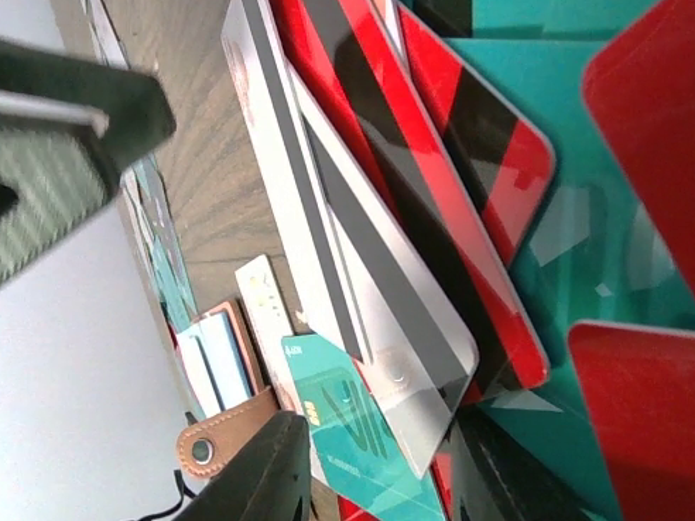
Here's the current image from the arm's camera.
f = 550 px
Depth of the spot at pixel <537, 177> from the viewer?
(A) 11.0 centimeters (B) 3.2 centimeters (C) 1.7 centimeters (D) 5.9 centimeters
(D) 5.9 centimeters

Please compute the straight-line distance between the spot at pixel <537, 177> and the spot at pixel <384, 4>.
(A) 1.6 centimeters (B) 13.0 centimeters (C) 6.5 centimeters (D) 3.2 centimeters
(D) 3.2 centimeters

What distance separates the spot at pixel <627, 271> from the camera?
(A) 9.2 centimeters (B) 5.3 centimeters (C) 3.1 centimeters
(B) 5.3 centimeters

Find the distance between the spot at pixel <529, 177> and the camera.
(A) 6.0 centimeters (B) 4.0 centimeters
(A) 6.0 centimeters

